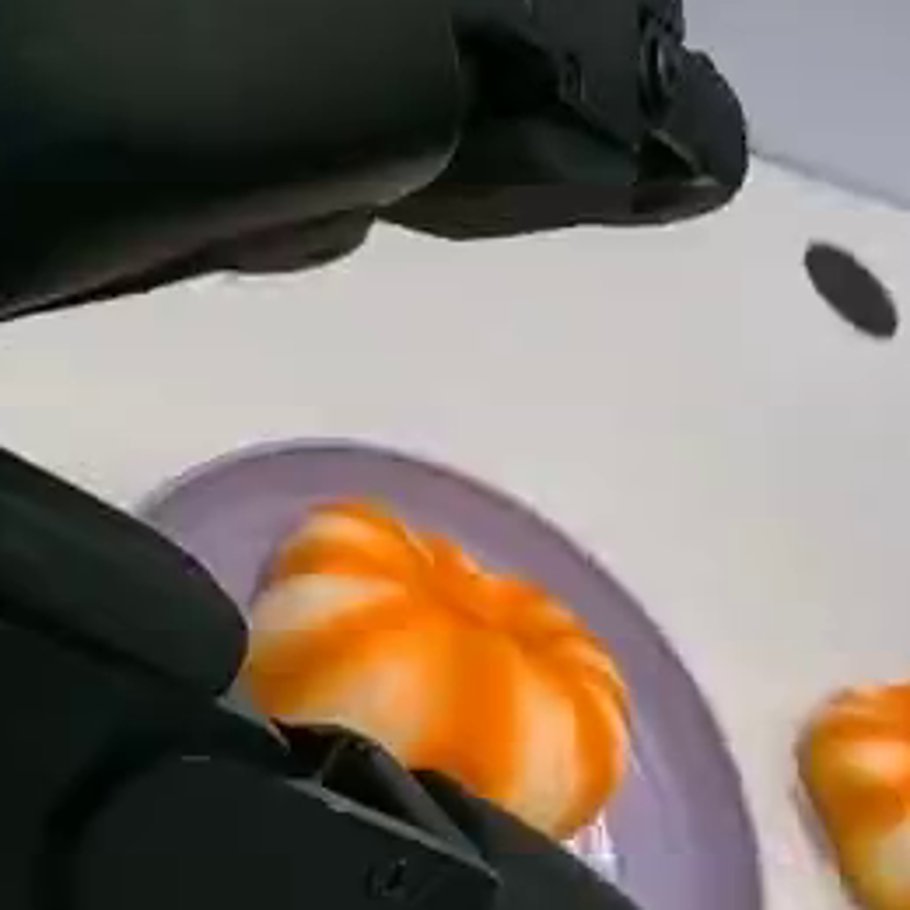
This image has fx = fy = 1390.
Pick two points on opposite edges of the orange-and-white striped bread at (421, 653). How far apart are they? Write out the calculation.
Actual size ≈ 9.6 cm
Opposite edges: (262, 586), (627, 740)
Apparent size = √((627 − 262)² + (740 − 586)²) = 396 px
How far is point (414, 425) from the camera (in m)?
0.435
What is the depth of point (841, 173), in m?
0.664
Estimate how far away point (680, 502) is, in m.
0.483
